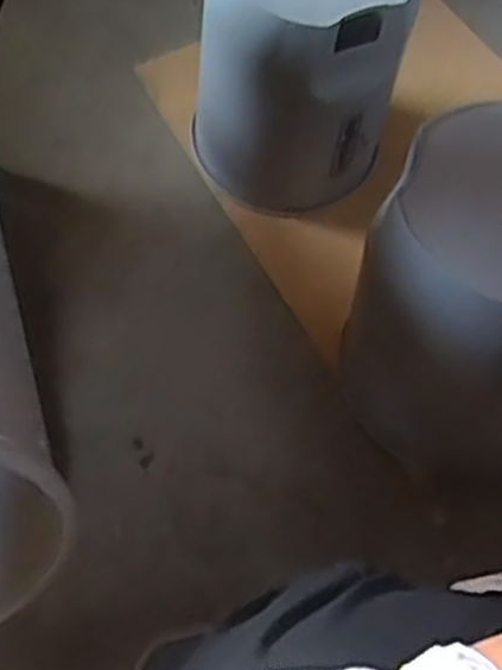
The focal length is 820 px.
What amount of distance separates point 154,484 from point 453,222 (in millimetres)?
443

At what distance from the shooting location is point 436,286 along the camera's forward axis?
68.3 cm

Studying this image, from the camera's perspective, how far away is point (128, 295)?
1.04m

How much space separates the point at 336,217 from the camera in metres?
1.10

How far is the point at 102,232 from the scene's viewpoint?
3.535 ft

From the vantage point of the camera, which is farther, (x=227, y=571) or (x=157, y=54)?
(x=157, y=54)

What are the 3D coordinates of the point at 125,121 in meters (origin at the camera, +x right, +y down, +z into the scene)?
(-0.184, -0.313, 1.170)

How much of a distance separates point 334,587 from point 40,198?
84.0cm

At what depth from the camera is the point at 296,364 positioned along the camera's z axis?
0.99 m

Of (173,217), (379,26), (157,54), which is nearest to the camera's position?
(379,26)

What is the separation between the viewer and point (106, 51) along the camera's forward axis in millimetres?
1210

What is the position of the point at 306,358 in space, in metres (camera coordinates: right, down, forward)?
(0.066, 0.025, 0.998)

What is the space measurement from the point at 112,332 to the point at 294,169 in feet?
1.01

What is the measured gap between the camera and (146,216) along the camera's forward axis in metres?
1.09

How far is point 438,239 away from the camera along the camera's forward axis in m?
0.67

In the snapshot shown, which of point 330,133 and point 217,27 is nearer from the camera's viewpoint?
point 217,27

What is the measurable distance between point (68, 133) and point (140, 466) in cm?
50.0

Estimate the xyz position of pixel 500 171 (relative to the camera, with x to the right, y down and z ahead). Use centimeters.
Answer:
(22.0, -14.5, 72.5)

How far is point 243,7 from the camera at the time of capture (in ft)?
2.72

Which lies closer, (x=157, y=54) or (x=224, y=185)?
(x=224, y=185)

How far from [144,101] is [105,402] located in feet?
1.57

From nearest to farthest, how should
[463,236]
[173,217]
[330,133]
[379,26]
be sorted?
[463,236], [379,26], [330,133], [173,217]

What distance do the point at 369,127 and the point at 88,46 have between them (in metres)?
0.48
